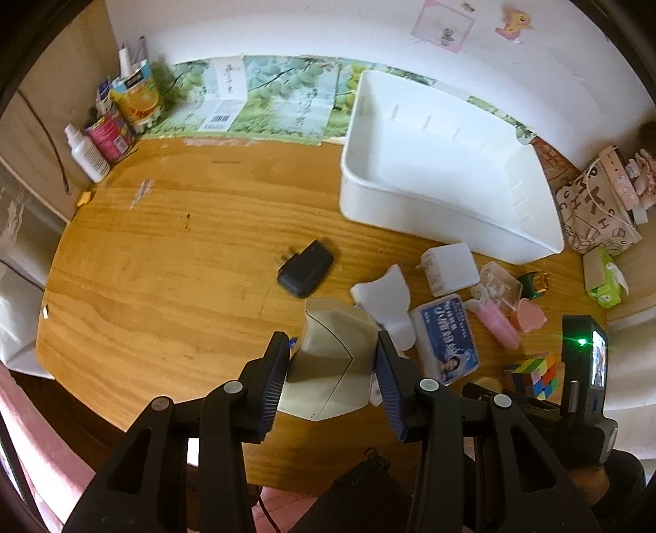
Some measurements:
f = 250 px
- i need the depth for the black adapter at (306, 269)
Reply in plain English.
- In camera coordinates, the black adapter at (306, 269) has a depth of 25.2 centimeters.
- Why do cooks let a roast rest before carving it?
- So it keeps its juices
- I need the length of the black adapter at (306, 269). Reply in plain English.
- Tip to tip, the black adapter at (306, 269) measures about 5.9 centimeters.
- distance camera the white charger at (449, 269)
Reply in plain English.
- Measured from the camera, the white charger at (449, 269) is 26.0 centimeters away.
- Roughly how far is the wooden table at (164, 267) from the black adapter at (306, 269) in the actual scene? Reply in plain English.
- The distance from the wooden table at (164, 267) to the black adapter at (306, 269) is 17.8 centimeters.
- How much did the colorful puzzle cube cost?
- Can't tell from the photo.
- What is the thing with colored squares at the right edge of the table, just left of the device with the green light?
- A Rubik's cube
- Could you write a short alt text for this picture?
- A black gripper holds a beige object over a wooden table scattered with small items and a white bin.
